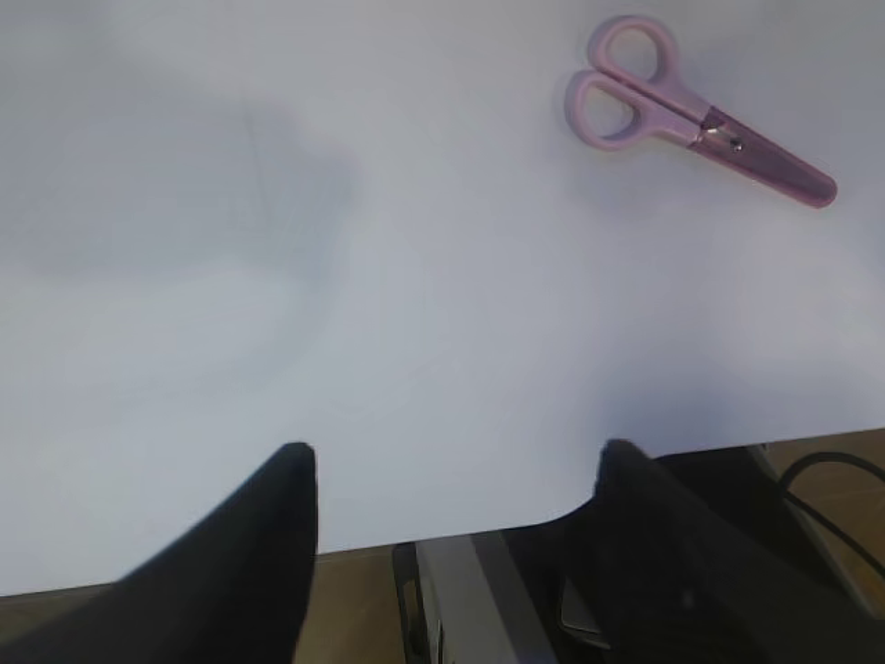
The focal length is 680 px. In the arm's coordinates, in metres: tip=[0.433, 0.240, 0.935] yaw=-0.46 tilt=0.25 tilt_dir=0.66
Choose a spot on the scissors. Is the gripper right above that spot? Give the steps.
Scissors: pixel (668, 111)
Going straight down, the gripper lands at: (407, 335)
Gap right in the picture ≈ 0.106 m
Gap up in the picture ≈ 0.094 m
Picture right, in the arm's axes = (cos(yaw), sin(yaw)) = (cos(-0.46), sin(-0.46)) = (0.896, -0.444)
Picture up, in the arm's axes = (-sin(yaw), cos(yaw)) = (0.444, 0.896)
Move = gap right * picture right + gap up * picture up = 0.106 * (0.896, -0.444) + 0.094 * (0.444, 0.896) = (0.137, 0.037) m
New position = tip + move = (0.433, 0.240) + (0.137, 0.037) = (0.570, 0.277) m
Length of the move = sqrt(0.137^2 + 0.037^2) = 0.142 m
Lined up (within 0.02 m)? 0.142 >= 0.02, so no
